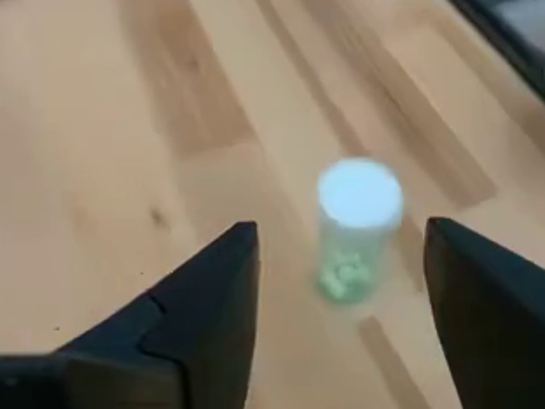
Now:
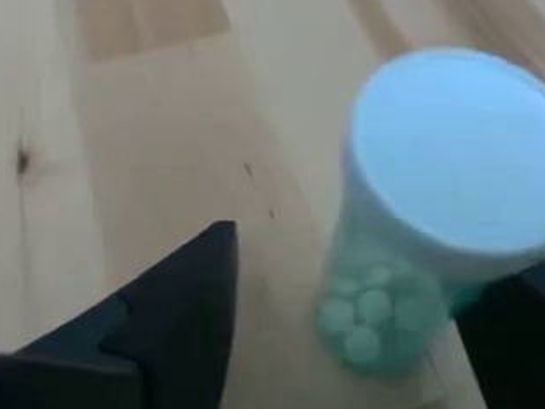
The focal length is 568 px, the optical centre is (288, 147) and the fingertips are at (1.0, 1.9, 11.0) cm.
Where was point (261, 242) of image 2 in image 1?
[280, 247]
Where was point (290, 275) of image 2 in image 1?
[298, 263]
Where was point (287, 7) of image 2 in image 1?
[286, 119]
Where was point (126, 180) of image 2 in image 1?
[210, 222]
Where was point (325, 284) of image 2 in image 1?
[317, 266]
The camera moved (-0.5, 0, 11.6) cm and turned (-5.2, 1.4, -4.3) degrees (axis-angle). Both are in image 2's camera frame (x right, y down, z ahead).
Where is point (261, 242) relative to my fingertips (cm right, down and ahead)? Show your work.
Same point in image 1: (280, 247)
Lens distortion: small
Without the rotation = (280, 247) rotated by (5.2, -1.4, 4.3) degrees = (261, 193)
Disparity in y = 193 − 242 = -49 px
Pixels from centre = 193 − 147 = 46 px
Depth = (focal length × move down − pixels from centre × move ahead) ÷ disparity = (568 × 0 − 46 × 11.6) ÷ (-49) = (0 − 533.6) ÷ (-49) = -533.6 ÷ (-49) = 10.9 cm
Right of the camera = (x − centre x) × depth ÷ focal length = (261 − 288) × 10.9 ÷ 568 = -0.5 cm
Down from the camera = (y − centre y) × depth ÷ focal length = (242 − 147) × 10.9 ÷ 568 = 1.8 cm
From the fingertips = (right, down, depth) − fingertips = (-0.5, 1.8, 10.9) − (1.0, 1.9, 11.0) = (-1.5, -0.1, -0.1) cm
Would closing now pinch that exact spot? yes
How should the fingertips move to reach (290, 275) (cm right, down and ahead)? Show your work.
Same point in image 1: (298, 263)
Lens distortion: small
Without the rotation = (298, 263) rotated by (5.2, -1.4, 4.3) degrees = (277, 210)
Disparity in y = 210 − 275 = -65 px
Pixels from centre = 210 − 147 = 63 px
Depth = (focal length × move down − pixels from centre × move ahead) ÷ disparity = (568 × 0 − 63 × 11.6) ÷ (-65) = (0 − 730.8) ÷ (-65) = -730.8 ÷ (-65) = 11.2 cm
Right of the camera = (x − centre x) × depth ÷ focal length = (290 − 288) × 11.2 ÷ 568 = 0.0 cm
Down from the camera = (y − centre y) × depth ÷ focal length = (275 − 147) × 11.2 ÷ 568 = 2.5 cm
From the fingertips = (right, down, depth) − fingertips = (0.0, 2.5, 11.2) − (1.0, 1.9, 11.0) = (-1.0, 0.6, 0.2) cm
Would closing now pinch that exact spot? yes
